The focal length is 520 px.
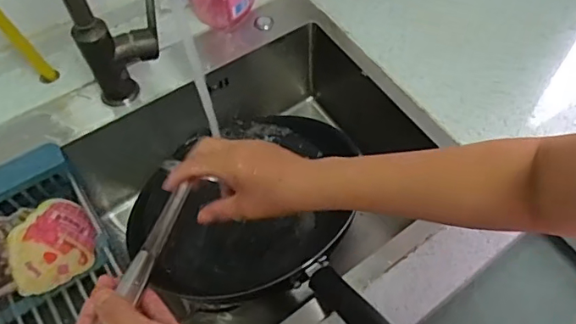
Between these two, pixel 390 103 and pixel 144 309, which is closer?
pixel 144 309

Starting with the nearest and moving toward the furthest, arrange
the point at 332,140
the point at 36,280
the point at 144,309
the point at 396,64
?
the point at 144,309
the point at 36,280
the point at 396,64
the point at 332,140

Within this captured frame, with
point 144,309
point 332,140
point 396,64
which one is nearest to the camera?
point 144,309

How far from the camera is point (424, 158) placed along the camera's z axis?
0.450m

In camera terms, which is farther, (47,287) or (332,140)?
(332,140)

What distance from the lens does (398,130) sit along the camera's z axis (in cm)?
74.7

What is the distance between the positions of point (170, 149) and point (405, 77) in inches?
15.02

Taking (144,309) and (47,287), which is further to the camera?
(47,287)

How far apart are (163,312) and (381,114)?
44.7 cm

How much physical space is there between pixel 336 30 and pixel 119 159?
15.33 inches

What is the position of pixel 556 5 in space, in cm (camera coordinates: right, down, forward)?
(44.6, -26.0, 79.6)

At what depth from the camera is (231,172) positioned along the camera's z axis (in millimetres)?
481

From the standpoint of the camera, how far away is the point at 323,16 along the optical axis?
81.8 centimetres

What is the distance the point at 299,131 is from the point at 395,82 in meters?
0.187

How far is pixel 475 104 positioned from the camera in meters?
0.708

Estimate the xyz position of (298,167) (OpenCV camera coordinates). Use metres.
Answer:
(0.013, 0.004, 0.484)

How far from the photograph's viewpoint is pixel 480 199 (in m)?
0.415

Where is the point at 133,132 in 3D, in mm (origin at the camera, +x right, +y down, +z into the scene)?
(-226, -47, 817)

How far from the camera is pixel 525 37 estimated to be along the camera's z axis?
769 millimetres

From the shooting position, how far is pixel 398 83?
0.736 metres

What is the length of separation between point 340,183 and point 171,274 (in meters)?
0.367

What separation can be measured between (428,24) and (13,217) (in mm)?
642

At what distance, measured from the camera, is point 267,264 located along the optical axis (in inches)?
30.23
